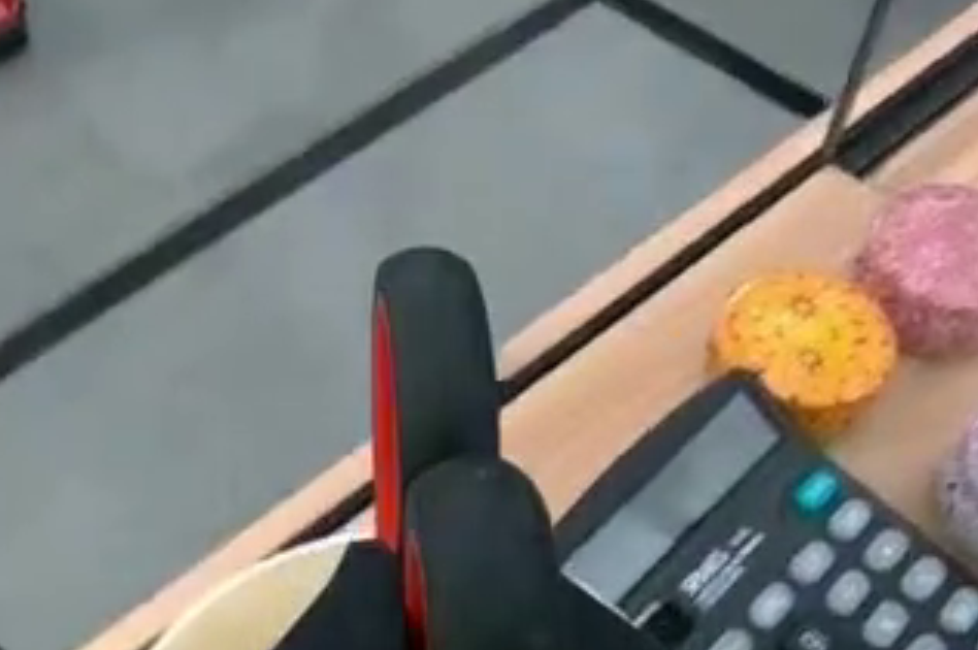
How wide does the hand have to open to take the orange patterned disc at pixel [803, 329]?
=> Roughly 6.5 cm.
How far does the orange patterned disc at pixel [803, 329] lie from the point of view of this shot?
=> Roughly 38.8 cm.
